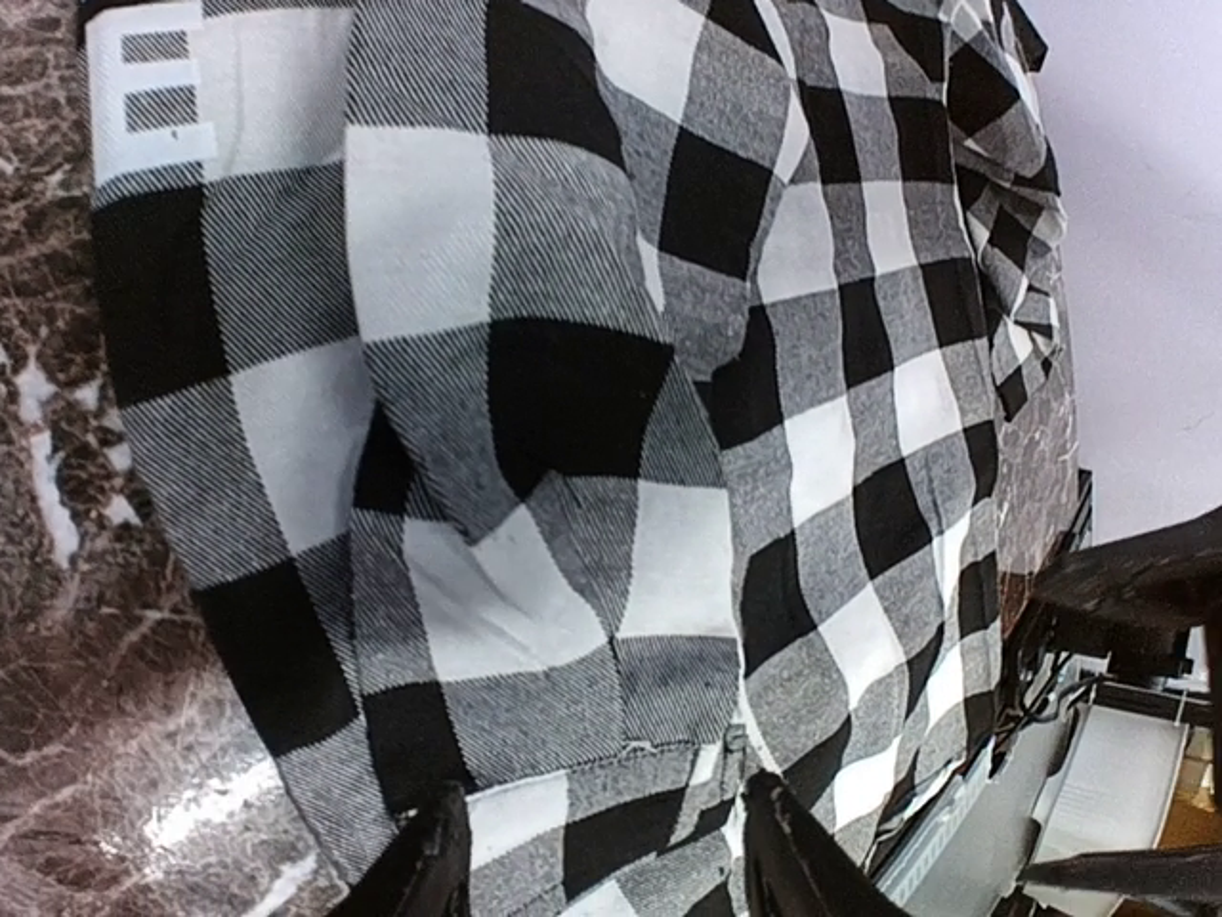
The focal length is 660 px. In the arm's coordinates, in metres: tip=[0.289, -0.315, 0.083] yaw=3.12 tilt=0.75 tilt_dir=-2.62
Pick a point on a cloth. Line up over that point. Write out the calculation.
Cloth: pixel (569, 348)
Spot straight below the gripper: (465, 706)
Error right in the image ≈ 0.018 m
Error up in the image ≈ 0.073 m
Image right, in the arm's axes = (cos(yaw), sin(yaw)) = (cos(3.12), sin(3.12)) = (-1.000, 0.022)
Image up, in the arm's axes = (-sin(yaw), cos(yaw)) = (-0.022, -1.000)
Move = error right × image right + error up × image up = 0.018 × (-1.000, 0.022) + 0.073 × (-0.022, -1.000) = (-0.020, -0.073) m
New position = tip + move = (0.289, -0.315) + (-0.020, -0.073) = (0.269, -0.388) m
Distance to move = √((-0.020)² + (-0.073)²) = 0.076 m
Lined up before moving (within 0.02 m)? 0.076 ≥ 0.02, so no
